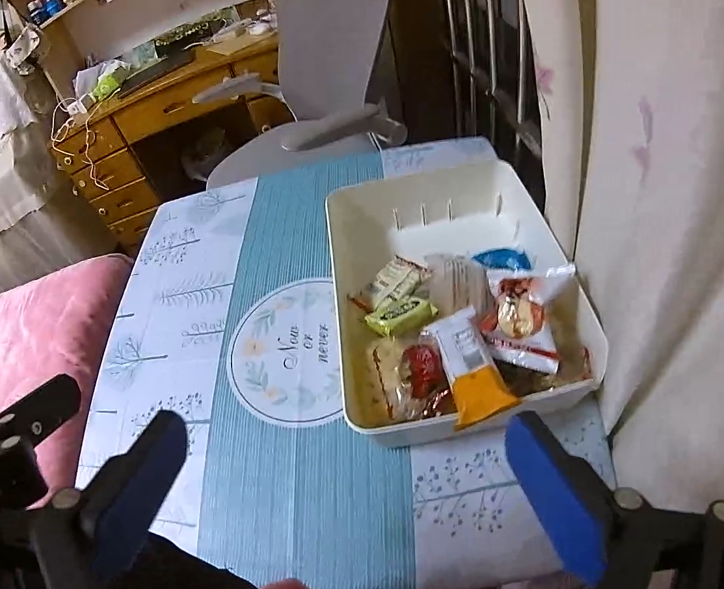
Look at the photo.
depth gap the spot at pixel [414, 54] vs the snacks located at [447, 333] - 560 millimetres
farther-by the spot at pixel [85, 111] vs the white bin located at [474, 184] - 671 millimetres
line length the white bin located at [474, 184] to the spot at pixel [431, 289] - 192 millimetres
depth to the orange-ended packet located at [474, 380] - 298 millimetres
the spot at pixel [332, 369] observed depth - 450 millimetres
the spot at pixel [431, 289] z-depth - 415 millimetres
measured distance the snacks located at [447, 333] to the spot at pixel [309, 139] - 530 millimetres
